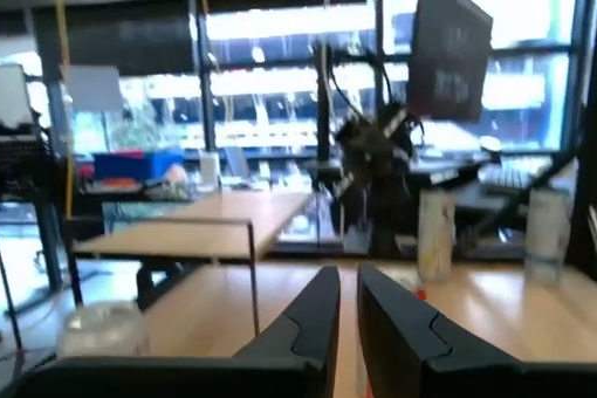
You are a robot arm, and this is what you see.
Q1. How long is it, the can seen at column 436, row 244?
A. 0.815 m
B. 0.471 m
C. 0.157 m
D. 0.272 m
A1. C.

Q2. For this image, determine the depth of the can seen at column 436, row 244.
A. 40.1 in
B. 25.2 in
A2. B.

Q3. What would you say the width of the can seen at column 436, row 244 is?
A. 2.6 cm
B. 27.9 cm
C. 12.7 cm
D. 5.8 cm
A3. D.

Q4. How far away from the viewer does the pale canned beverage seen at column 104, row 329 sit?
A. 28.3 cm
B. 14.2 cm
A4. A.

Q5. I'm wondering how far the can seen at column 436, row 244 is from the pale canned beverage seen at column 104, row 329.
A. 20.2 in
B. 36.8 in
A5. A.

